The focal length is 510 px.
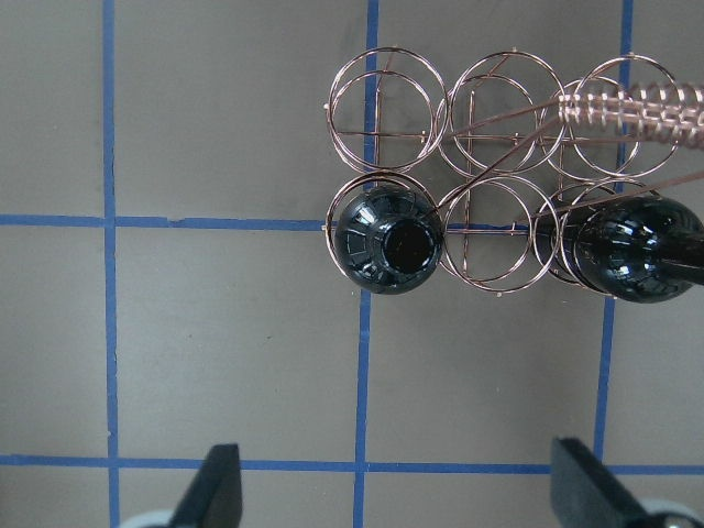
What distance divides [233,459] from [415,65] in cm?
41.8

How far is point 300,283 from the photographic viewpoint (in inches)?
19.21

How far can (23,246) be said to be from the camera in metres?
0.480

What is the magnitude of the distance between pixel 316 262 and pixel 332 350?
0.087 m

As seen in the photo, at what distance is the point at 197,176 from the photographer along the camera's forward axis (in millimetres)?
477

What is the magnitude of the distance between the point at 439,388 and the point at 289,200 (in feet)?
0.766

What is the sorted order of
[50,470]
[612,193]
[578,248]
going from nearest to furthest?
[578,248]
[612,193]
[50,470]

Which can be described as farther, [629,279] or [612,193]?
[612,193]

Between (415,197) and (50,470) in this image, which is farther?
(50,470)

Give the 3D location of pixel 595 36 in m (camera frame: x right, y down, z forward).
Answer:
(0.221, -0.209, 0.472)

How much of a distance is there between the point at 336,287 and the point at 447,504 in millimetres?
247

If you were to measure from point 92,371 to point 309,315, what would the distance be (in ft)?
0.714

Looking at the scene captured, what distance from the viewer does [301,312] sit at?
49.1cm

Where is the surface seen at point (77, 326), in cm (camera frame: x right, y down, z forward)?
(-27.0, 6.3, 48.8)

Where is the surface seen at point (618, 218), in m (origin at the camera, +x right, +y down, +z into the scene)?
(0.170, -0.028, 0.333)

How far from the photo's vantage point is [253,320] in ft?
1.609

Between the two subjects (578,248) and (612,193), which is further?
(612,193)

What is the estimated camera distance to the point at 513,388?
50.1cm

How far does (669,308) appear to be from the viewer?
1.627ft

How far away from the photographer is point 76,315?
1.598ft

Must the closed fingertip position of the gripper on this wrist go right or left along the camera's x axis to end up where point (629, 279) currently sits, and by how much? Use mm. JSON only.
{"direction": "right", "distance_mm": 162}

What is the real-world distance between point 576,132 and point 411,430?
12.95 inches

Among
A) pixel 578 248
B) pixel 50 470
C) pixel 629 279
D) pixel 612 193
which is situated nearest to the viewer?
pixel 629 279

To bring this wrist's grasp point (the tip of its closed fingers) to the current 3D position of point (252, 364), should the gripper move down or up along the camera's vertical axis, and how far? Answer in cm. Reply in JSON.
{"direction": "down", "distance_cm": 4.1}

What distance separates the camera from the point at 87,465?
501 mm

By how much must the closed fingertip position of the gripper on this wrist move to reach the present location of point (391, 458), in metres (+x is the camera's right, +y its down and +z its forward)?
(0.021, 0.136, 0.346)

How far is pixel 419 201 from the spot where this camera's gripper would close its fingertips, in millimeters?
195
